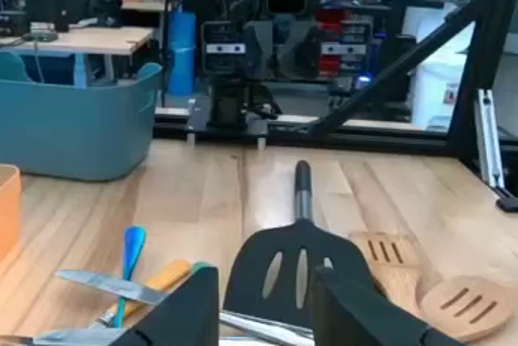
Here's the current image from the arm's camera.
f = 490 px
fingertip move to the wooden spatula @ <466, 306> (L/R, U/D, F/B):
right 19.3 cm, down 15.9 cm, forward 25.6 cm
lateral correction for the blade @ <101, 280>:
left
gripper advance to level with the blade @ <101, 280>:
24.4 cm
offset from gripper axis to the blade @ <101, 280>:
left 10.7 cm, down 12.9 cm
